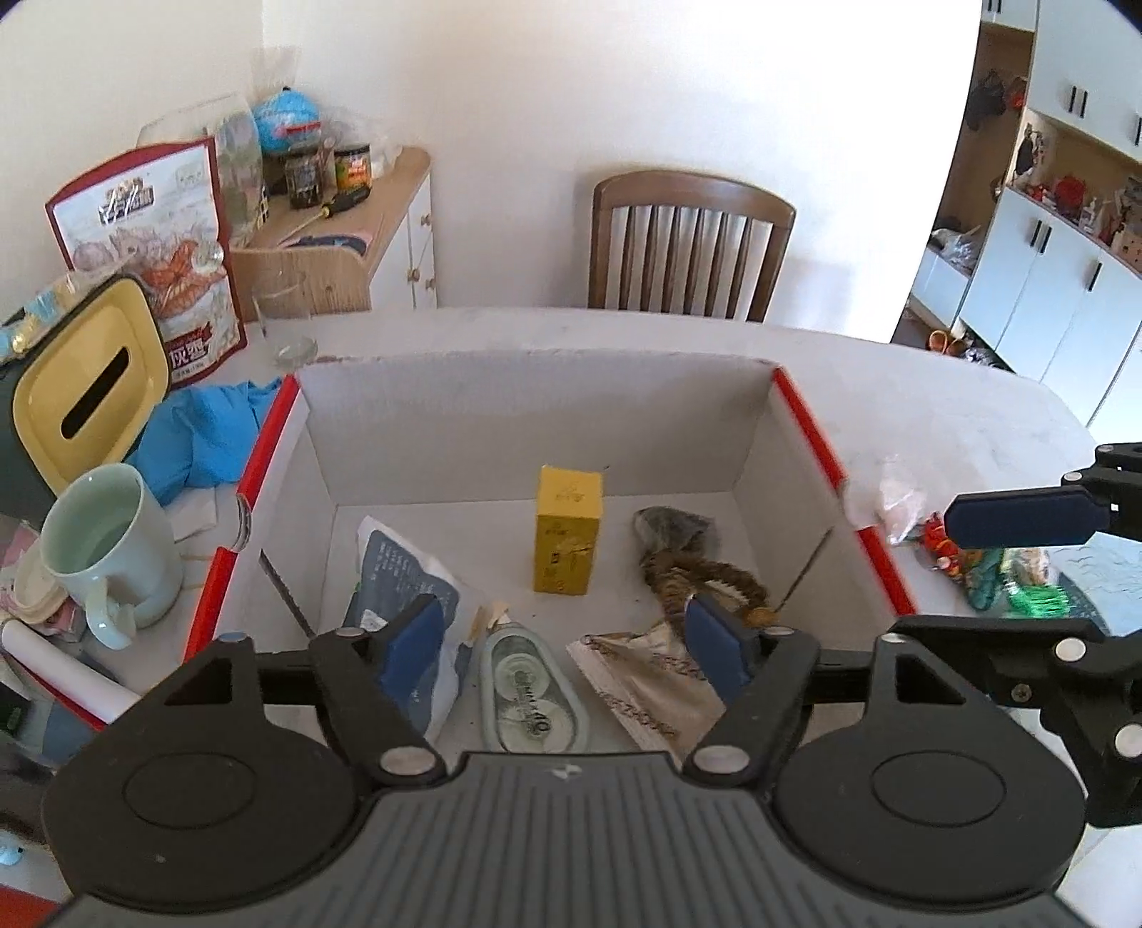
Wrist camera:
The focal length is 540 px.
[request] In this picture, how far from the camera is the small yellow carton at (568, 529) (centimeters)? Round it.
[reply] 26 centimeters, roughly.
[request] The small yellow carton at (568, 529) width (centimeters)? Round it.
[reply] Probably around 3 centimeters.
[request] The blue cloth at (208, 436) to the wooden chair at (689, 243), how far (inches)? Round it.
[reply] 41 inches or so.
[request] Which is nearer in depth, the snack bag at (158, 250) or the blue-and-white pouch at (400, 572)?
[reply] The closer one is the blue-and-white pouch.
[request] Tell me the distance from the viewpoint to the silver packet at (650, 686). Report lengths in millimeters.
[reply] It's about 239 millimeters away.
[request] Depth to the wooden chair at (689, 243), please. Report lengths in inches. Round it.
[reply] About 42 inches from the camera.
